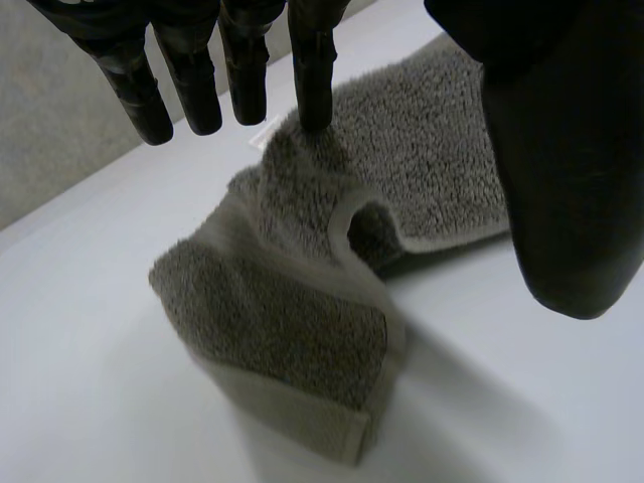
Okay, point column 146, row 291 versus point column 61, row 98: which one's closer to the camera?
point column 146, row 291
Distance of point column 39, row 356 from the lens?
roughly 0.339 metres
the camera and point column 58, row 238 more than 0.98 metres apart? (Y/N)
N
